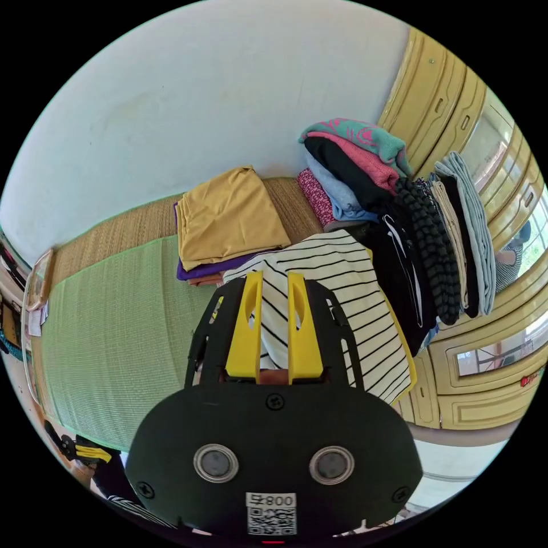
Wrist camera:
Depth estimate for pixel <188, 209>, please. 507 millimetres.
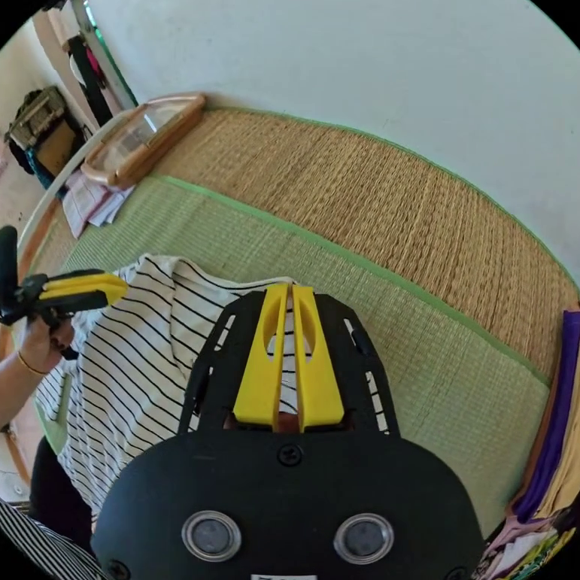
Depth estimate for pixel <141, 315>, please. 267 millimetres.
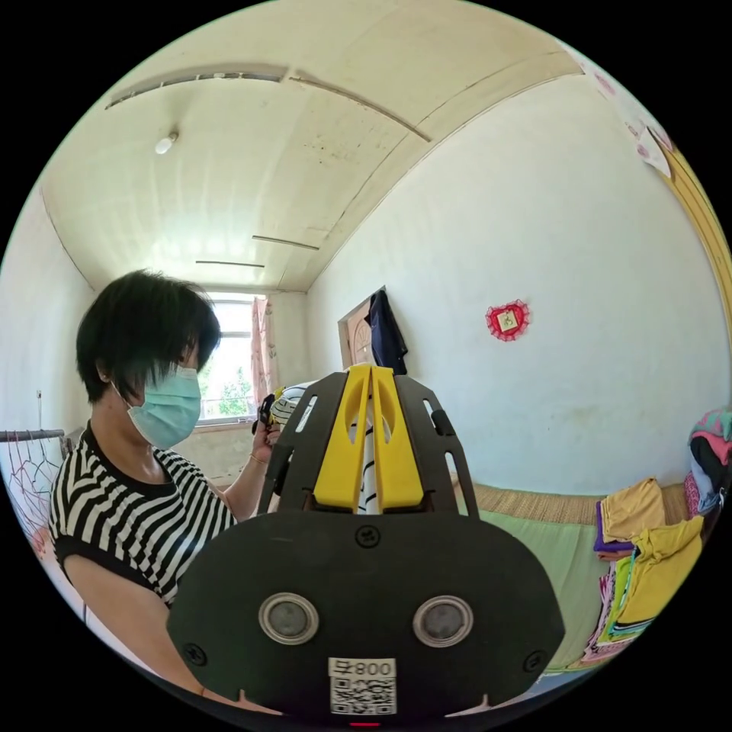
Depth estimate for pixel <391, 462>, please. 69 millimetres.
